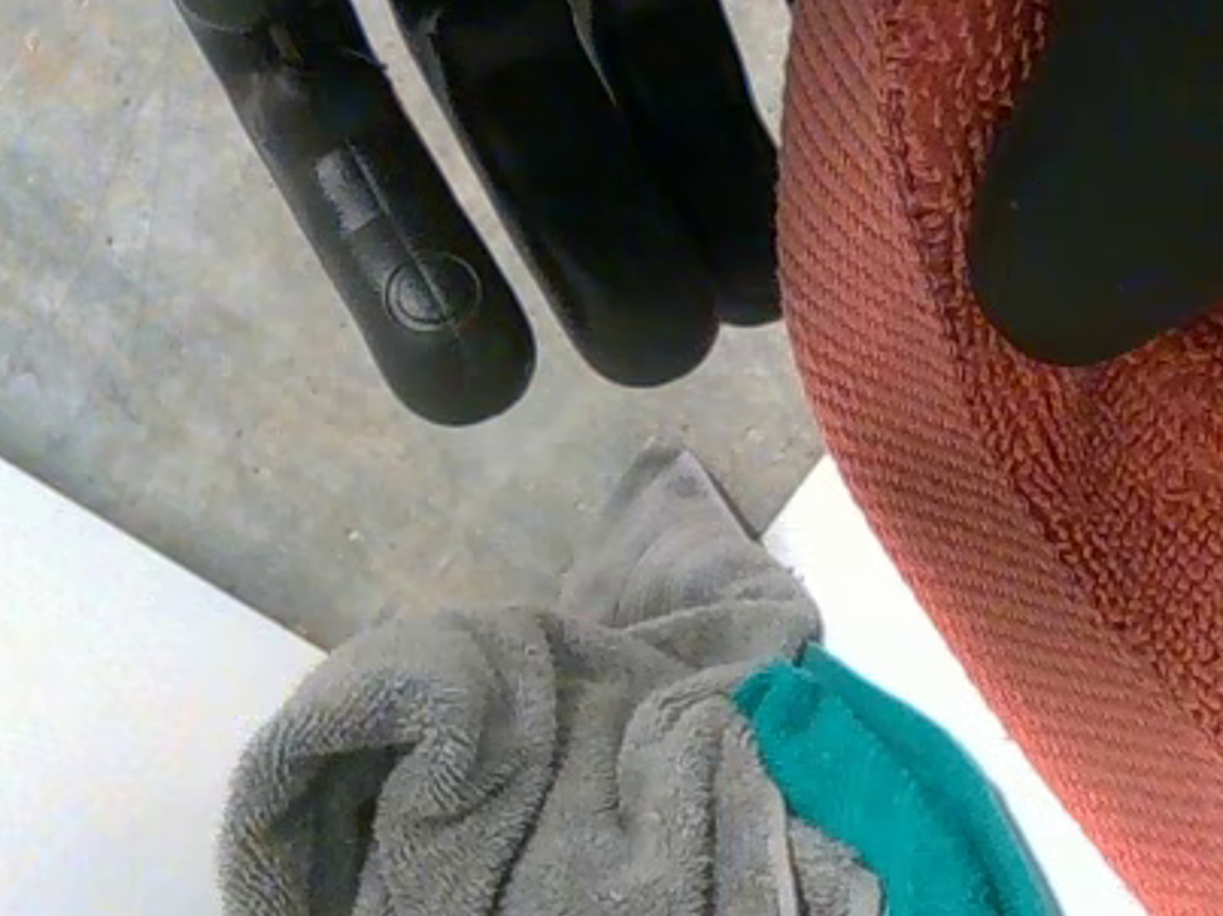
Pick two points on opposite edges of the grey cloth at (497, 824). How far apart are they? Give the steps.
True size ~ 16.3 cm
Edge pixels: (225, 889), (760, 763)
Size in the image = sqrt((760 - 225)**2 + (889 - 763)**2) = 550 px
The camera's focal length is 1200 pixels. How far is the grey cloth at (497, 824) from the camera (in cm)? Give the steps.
Depth = focal length * true size / size in the image = 1200 * 16.3 / 550 = 35.6 cm
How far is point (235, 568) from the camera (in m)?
0.608
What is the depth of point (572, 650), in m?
0.454
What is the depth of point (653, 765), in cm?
35.2
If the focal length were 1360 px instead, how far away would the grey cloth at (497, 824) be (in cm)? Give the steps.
Depth = focal length * true size / size in the image = 1360 * 16.3 / 550 = 40.3 cm
